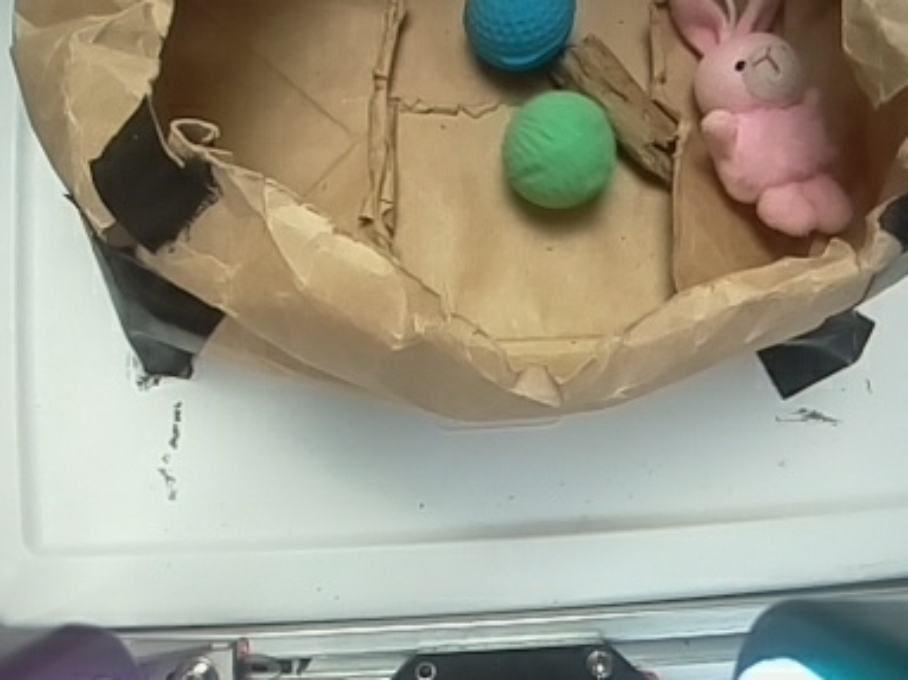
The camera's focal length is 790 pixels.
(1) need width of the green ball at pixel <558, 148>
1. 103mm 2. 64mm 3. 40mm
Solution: 3
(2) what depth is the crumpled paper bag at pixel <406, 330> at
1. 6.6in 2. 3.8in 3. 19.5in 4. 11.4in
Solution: 1
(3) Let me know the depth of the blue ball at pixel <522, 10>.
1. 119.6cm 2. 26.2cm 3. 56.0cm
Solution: 2
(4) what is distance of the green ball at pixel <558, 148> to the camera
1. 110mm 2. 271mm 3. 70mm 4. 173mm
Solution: 2
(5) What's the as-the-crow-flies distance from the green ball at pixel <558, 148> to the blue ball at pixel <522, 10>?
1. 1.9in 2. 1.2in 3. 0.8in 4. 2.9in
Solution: 1
